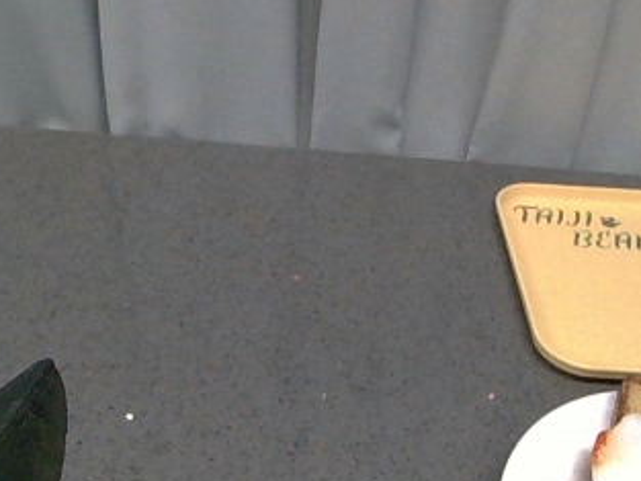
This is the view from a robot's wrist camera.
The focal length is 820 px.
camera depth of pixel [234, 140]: 0.752 meters.
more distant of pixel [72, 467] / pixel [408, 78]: Pixel [408, 78].
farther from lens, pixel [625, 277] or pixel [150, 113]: Pixel [150, 113].
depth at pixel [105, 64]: 0.722 meters.
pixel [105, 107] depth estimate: 0.756 meters.
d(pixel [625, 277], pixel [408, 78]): 0.249 meters.
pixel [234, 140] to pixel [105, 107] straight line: 0.124 meters.
